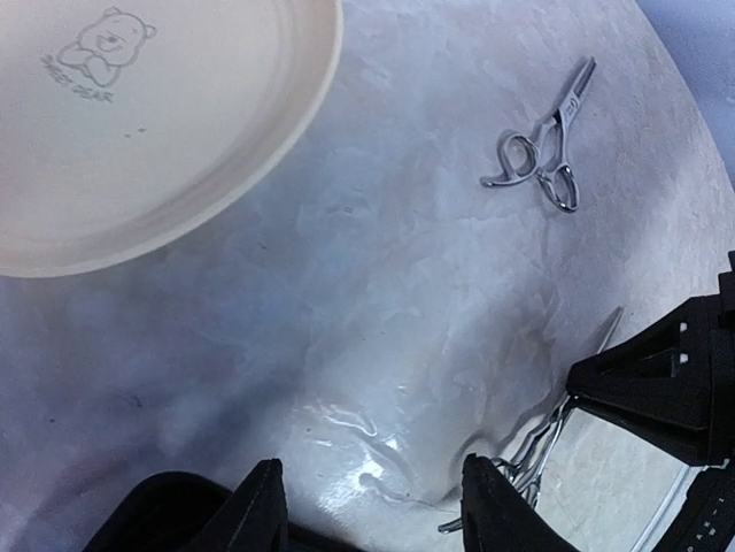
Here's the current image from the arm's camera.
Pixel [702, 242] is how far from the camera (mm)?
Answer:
278 mm.
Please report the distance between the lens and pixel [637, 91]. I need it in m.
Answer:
0.265 m.
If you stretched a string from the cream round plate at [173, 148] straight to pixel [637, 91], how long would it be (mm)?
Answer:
345 mm.
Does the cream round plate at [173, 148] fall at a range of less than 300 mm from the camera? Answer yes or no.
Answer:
Yes.
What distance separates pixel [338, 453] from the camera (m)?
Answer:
0.148 m.
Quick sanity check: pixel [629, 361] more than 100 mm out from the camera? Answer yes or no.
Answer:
Yes.
